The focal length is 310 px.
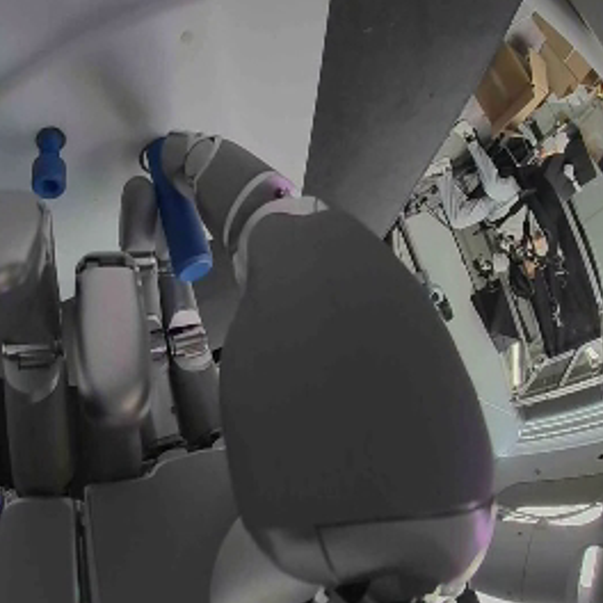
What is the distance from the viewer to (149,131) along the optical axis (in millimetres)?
109

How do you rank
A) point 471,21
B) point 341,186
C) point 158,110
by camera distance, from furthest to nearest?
point 341,186, point 471,21, point 158,110

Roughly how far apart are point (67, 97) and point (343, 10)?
119mm

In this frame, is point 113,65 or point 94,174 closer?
point 113,65

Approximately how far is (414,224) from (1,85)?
11.119ft

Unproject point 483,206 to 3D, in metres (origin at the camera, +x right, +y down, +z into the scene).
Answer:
(1.588, -0.609, 2.397)

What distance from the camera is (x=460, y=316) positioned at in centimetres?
302.5

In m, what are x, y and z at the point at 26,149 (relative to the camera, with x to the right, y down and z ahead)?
(-0.105, -0.046, 0.080)

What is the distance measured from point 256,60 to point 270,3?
0.022 m

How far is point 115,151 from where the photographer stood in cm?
10.7

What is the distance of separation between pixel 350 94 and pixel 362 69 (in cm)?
1.6

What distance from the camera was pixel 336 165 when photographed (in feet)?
0.736

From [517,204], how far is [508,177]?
0.230 metres

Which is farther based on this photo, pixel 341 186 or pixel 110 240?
pixel 341 186

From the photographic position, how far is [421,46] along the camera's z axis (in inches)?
5.92

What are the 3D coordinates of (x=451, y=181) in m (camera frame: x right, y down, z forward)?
(1.294, -0.777, 2.401)

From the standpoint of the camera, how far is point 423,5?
0.409ft

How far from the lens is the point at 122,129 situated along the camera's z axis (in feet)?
0.327

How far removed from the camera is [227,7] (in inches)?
3.38

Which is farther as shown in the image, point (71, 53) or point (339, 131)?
point (339, 131)

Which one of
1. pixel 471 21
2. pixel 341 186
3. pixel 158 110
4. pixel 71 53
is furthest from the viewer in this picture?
pixel 341 186

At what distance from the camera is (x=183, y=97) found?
10.5 centimetres

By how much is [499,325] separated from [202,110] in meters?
3.305
